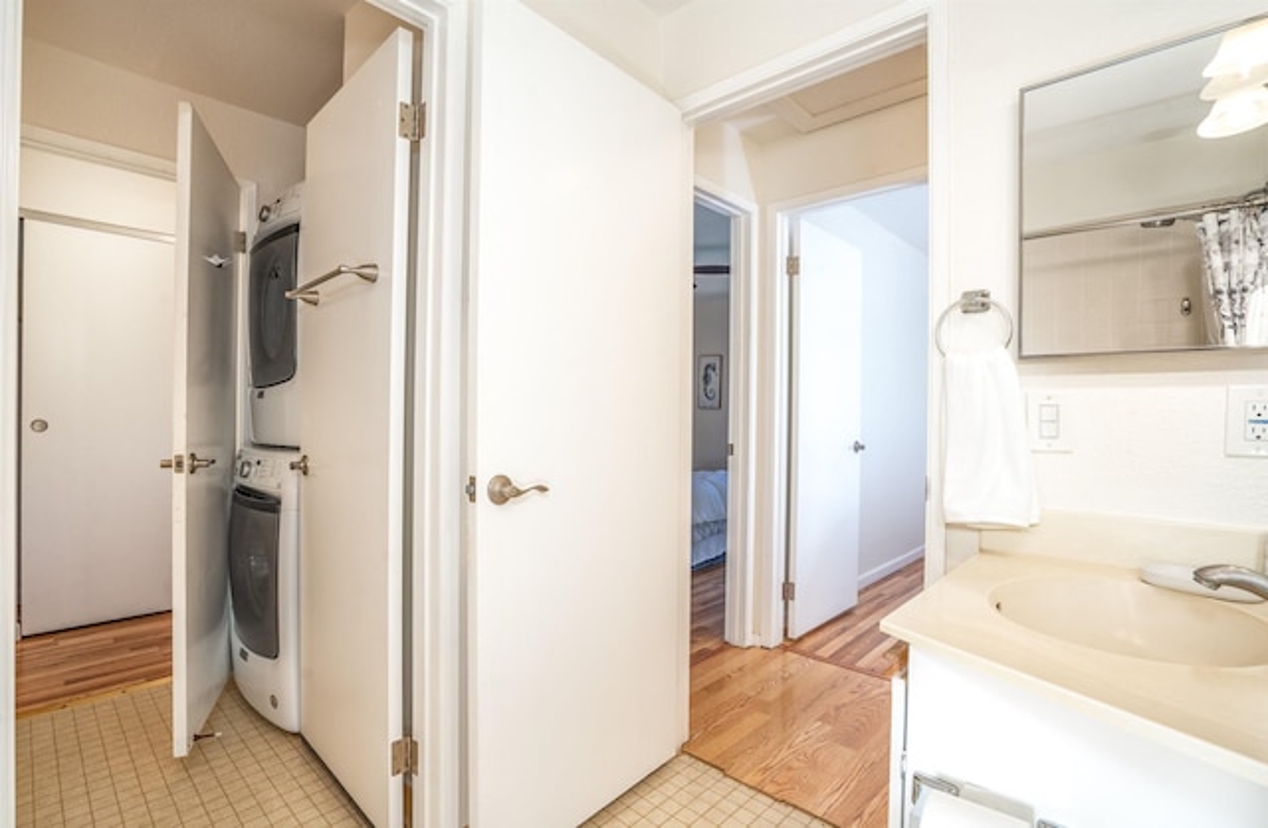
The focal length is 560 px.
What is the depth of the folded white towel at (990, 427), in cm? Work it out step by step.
Edges: (979, 349), (993, 527)
Physical size ≈ 37.4 cm
Size in pixels = √((993 - 979)² + (527 - 349)²) = 179 px
Depth = focal length × physical size / size in pixels = 560 × 37.4 / 179 = 117.0 cm
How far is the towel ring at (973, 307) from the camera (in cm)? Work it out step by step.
Edges: (933, 329), (1014, 329)
Physical size ≈ 17.9 cm
Size in pixels = 1014 - 933 = 81 px
Depth = focal length × physical size / size in pixels = 560 × 17.9 / 81 = 123.8 cm
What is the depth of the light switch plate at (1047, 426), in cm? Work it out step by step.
Edges: (1049, 391), (1049, 453)
Physical size ≈ 12.6 cm
Size in pixels = 453 - 391 = 62 px
Depth = focal length × physical size / size in pixels = 560 × 12.6 / 62 = 113.8 cm
